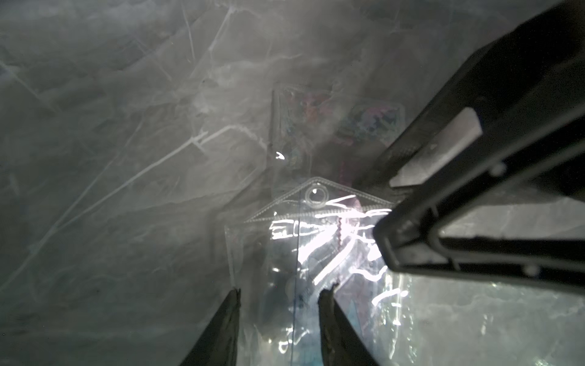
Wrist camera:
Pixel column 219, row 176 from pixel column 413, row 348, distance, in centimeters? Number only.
15.0
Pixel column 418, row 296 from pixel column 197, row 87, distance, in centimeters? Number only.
17.7
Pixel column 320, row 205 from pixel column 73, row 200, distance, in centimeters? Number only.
12.9
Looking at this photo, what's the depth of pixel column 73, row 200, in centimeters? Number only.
10.3
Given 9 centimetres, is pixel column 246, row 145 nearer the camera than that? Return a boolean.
false
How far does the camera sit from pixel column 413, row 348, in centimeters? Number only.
12.3
